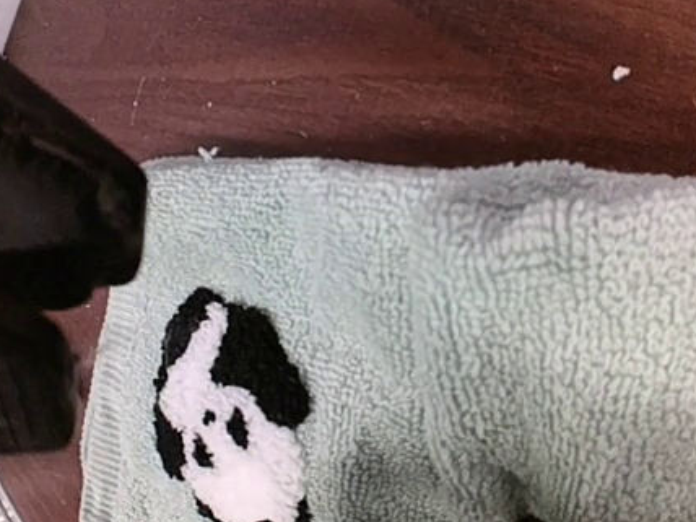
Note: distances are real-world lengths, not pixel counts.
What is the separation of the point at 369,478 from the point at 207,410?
0.04 meters

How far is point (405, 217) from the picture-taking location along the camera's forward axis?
0.08 metres

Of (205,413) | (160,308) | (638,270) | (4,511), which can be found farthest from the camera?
(4,511)

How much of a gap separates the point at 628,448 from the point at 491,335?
0.02m

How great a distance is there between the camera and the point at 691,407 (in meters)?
0.06

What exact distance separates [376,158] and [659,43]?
0.216 ft

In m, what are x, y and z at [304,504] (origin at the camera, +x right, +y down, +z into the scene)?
(-0.009, 0.050, 0.107)

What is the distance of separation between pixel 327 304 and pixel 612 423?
0.187 feet

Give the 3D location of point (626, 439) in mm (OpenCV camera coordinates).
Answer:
(35, 23, 61)

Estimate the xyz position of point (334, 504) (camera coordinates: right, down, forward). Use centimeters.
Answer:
(-0.3, 4.9, 10.4)

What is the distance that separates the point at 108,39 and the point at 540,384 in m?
0.22

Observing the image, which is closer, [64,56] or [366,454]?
[366,454]

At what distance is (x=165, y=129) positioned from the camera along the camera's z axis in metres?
0.17

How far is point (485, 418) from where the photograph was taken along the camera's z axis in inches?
2.93

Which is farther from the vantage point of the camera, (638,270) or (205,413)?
(205,413)

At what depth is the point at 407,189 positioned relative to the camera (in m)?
0.08

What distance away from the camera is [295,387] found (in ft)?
0.36

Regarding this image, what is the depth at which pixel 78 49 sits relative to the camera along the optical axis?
225 millimetres

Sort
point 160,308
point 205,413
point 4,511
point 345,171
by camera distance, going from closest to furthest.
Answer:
point 345,171
point 205,413
point 160,308
point 4,511

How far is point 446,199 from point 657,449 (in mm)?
44

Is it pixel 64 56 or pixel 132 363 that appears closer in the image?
pixel 132 363

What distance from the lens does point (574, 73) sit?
0.316 ft

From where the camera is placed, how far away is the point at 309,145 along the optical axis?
13.5 cm
